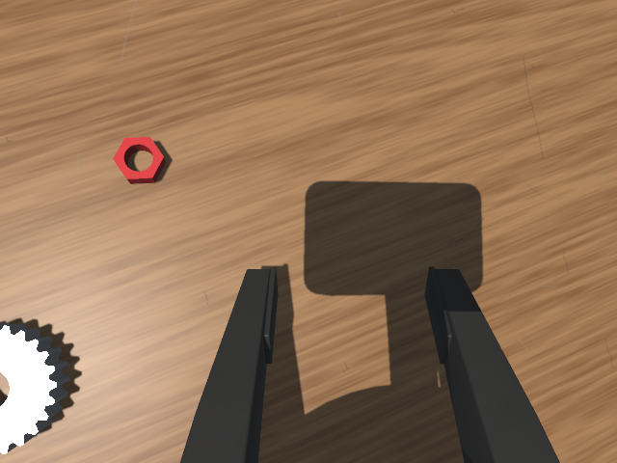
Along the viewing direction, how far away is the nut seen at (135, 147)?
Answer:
roughly 0.16 m
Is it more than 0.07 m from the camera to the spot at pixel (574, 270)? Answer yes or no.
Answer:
yes
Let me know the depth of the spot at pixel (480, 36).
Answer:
roughly 0.19 m
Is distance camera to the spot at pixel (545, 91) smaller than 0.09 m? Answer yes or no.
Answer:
no
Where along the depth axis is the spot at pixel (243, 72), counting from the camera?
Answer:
roughly 0.17 m
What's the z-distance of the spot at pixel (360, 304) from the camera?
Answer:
roughly 0.17 m
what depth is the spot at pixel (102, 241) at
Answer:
roughly 0.16 m
